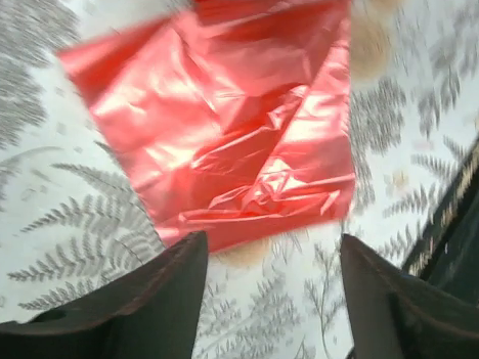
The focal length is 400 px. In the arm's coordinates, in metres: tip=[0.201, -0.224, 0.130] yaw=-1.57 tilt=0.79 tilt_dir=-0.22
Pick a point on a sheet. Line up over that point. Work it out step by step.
Sheet: pixel (54, 224)
Spot straight below the gripper: (238, 204)
Error right in the picture ≈ -0.111 m
Error up in the picture ≈ -0.010 m
Picture right, in the arm's axes = (cos(yaw), sin(yaw)) = (cos(-1.57), sin(-1.57)) = (0.001, -1.000)
Picture up, in the arm's axes = (-sin(yaw), cos(yaw)) = (1.000, 0.001)
Move = error right × picture right + error up × picture up = -0.111 × (0.001, -1.000) + (-0.010) × (1.000, 0.001) = (-0.010, 0.111) m
Target = tip + move = (0.201, -0.224) + (-0.010, 0.111) = (0.191, -0.113) m
Distance to move = √((-0.010)² + 0.111²) = 0.111 m
Lined up to begin with (within 0.02 m)? 0.111 ≥ 0.02, so no
